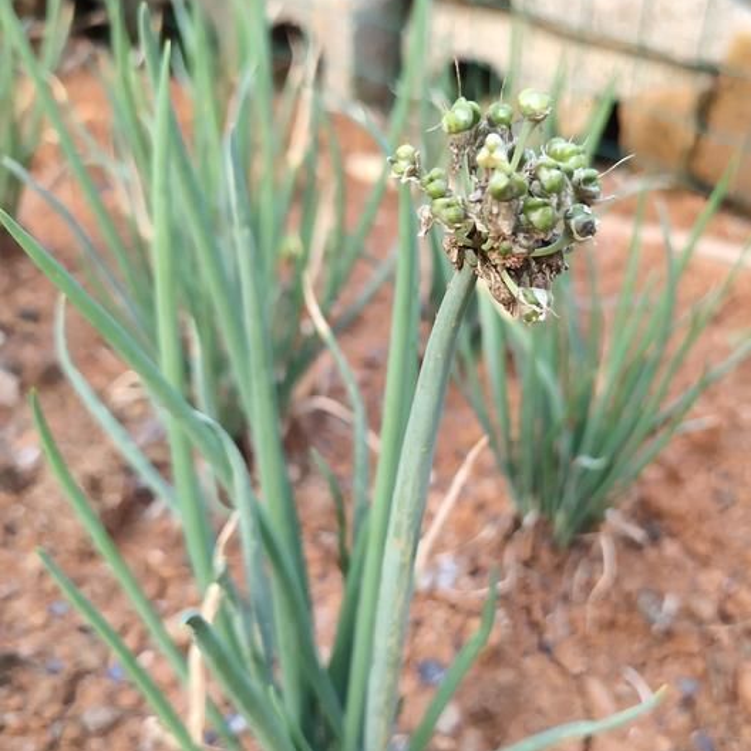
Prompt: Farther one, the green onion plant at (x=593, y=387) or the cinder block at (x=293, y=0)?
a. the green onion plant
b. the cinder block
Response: b

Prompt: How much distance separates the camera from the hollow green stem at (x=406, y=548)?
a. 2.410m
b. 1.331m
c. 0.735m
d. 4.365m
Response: c

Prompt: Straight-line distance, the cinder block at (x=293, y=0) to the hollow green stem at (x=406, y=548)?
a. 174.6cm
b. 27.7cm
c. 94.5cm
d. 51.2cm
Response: c

